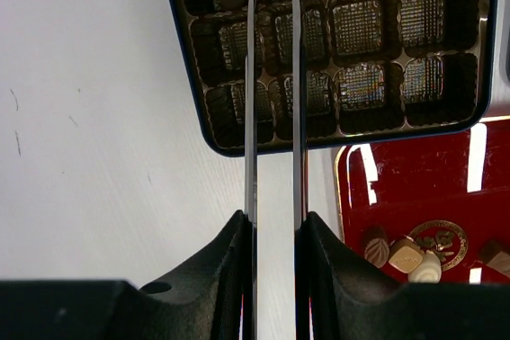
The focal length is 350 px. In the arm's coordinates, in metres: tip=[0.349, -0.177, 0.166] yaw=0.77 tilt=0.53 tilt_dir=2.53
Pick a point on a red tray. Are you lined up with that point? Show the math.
Red tray: pixel (478, 185)
Going straight down, the gripper lands at: (293, 156)
Offset right in the image ≈ 0.148 m
Offset up in the image ≈ -0.037 m
Image right, in the arm's axes = (cos(yaw), sin(yaw)) = (cos(0.77), sin(0.77)) = (0.718, 0.696)
Image up, in the arm's axes = (-sin(yaw), cos(yaw)) = (-0.696, 0.718)
Move = offset right × image right + offset up × image up = 0.148 × (0.718, 0.696) + (-0.037) × (-0.696, 0.718) = (0.132, 0.076) m
Target = tip + move = (0.349, -0.177) + (0.132, 0.076) = (0.481, -0.101) m
Length of the move = √(0.132² + 0.076²) = 0.152 m
Lined up (within 0.02 m)? 0.152 ≥ 0.02, so no
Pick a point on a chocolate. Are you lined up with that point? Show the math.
Chocolate: pixel (496, 255)
Going straight down, the gripper lands at: (293, 156)
Offset right in the image ≈ 0.168 m
Offset up in the image ≈ -0.095 m
Image right, in the arm's axes = (cos(yaw), sin(yaw)) = (cos(0.77), sin(0.77)) = (0.718, 0.696)
Image up, in the arm's axes = (-sin(yaw), cos(yaw)) = (-0.696, 0.718)
Move = offset right × image right + offset up × image up = 0.168 × (0.718, 0.696) + (-0.095) × (-0.696, 0.718) = (0.187, 0.049) m
Target = tip + move = (0.349, -0.177) + (0.187, 0.049) = (0.536, -0.128) m
Length of the move = √(0.187² + 0.049²) = 0.193 m
Lined up (within 0.02 m)? 0.193 ≥ 0.02, so no
